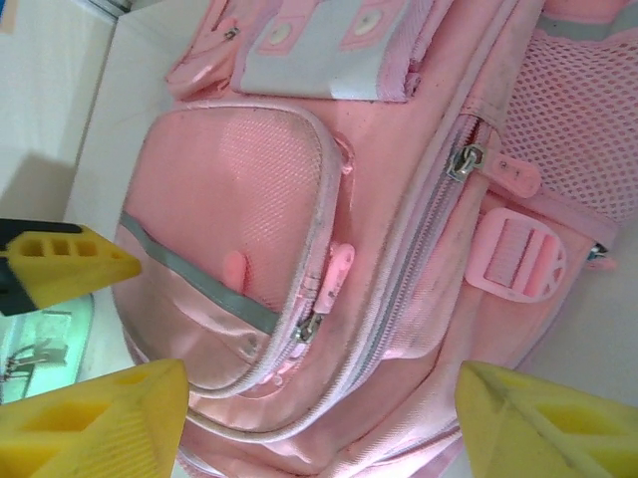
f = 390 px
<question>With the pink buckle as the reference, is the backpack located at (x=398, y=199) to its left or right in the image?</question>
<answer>Left.</answer>
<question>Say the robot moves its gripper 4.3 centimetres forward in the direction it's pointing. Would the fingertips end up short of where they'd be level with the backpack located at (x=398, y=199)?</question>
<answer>Yes.</answer>
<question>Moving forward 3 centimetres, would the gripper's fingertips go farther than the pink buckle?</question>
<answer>No.</answer>
